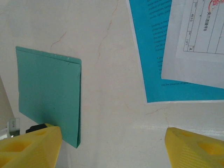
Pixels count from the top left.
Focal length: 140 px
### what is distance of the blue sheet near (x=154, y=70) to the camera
That's 22.8 cm.

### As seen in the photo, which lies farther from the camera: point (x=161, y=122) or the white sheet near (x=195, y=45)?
I think point (x=161, y=122).

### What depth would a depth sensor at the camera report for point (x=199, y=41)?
I'd say 18.5 cm.

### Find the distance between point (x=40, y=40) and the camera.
38.0 cm from the camera.

